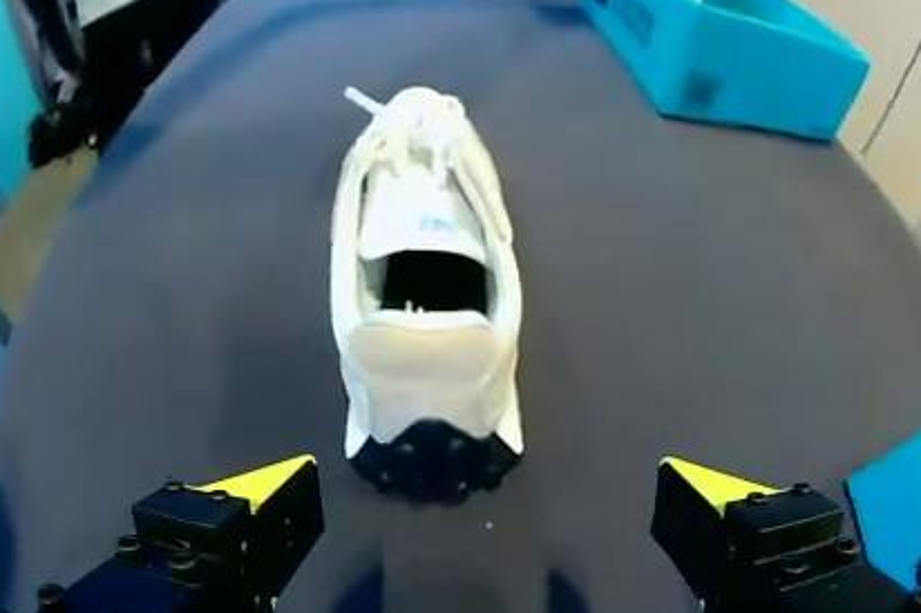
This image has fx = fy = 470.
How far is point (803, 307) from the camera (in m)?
0.329
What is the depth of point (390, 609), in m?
0.191
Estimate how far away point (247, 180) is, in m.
0.365
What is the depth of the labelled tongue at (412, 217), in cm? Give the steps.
Actual size ≈ 5.7 cm
Edge pixels: (363, 216), (477, 219)
Size in the image = √((477 - 363)² + (219 - 216)²) = 114 px
Distance from the camera = focal length × actual size / size in the image = 470 × 5.7 / 114 = 23.5 cm
